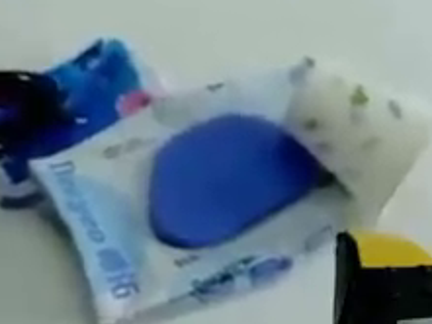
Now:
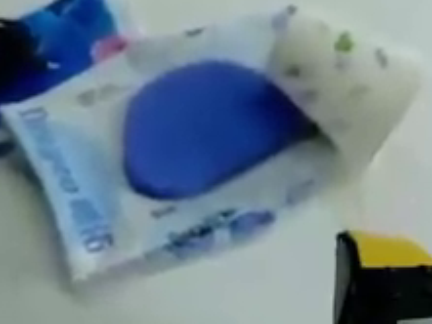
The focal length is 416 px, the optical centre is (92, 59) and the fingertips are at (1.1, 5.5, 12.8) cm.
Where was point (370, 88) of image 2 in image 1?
[383, 139]
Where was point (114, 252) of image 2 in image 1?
[140, 299]
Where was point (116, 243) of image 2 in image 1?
[141, 289]
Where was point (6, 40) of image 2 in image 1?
[34, 94]
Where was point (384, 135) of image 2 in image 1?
[395, 183]
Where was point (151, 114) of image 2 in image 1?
[175, 167]
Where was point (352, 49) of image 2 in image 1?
[366, 103]
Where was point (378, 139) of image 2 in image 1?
[390, 187]
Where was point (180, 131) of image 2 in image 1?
[203, 183]
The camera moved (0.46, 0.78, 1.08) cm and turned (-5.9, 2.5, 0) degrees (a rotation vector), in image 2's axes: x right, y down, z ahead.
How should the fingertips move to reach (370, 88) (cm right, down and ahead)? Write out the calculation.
Same point in image 1: (383, 139)
Lens distortion: too large to triangulate
Depth by eye: about 16.1 cm
Right of the camera: about 12.9 cm
Down from the camera: about 1.4 cm
From the fingertips = (right, down, depth) - fingertips = (12.9, 1.4, 16.1) - (1.1, 5.5, 12.8) = (11.8, -4.1, 3.3) cm
Would closing now pinch that exact spot? no
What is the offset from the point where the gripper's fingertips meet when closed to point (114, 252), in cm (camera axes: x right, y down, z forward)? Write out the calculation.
Same point in image 1: (140, 299)
Lens distortion: too large to triangulate
Depth by eye: about 17.0 cm
Right of the camera: about 1.0 cm
Down from the camera: about 8.6 cm
From the fingertips = (right, down, depth) - fingertips = (1.0, 8.6, 17.0) - (1.1, 5.5, 12.8) = (-0.1, 3.1, 4.2) cm
Would closing now pinch that exact spot? no
